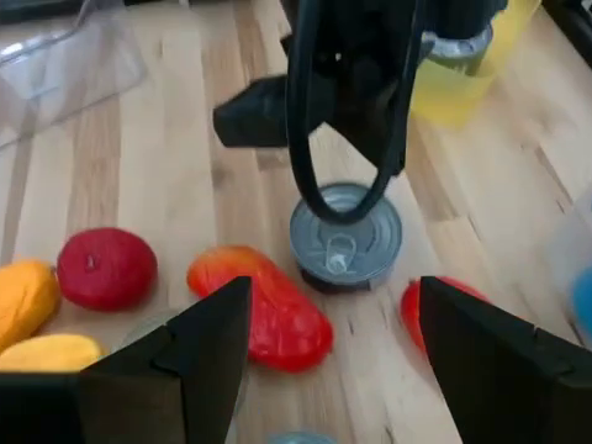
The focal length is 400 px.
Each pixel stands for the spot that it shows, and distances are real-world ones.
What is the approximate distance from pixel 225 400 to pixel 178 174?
0.323 meters

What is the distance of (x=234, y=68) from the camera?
1.460 feet

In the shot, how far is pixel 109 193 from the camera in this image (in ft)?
1.223

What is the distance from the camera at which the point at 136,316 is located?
1.031ft

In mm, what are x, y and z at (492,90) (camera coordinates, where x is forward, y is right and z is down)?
(410, 203, -135)

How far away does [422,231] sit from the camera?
0.338 m

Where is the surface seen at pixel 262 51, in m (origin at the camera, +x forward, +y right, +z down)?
(0.456, -0.038, -0.194)

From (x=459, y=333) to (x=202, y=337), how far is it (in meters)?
0.052

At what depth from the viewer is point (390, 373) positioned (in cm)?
28.5

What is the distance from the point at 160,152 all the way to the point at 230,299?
338mm

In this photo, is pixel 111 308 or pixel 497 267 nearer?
pixel 111 308

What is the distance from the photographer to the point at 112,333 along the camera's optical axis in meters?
0.308

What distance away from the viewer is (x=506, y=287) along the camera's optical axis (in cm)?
31.0

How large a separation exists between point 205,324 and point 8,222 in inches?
14.91

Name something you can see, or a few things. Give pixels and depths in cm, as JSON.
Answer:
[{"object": "pepper", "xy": [267, 313], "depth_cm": 26.3}]

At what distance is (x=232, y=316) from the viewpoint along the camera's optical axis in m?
0.084

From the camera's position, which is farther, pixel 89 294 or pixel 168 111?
pixel 168 111

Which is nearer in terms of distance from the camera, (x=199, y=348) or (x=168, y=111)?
(x=199, y=348)
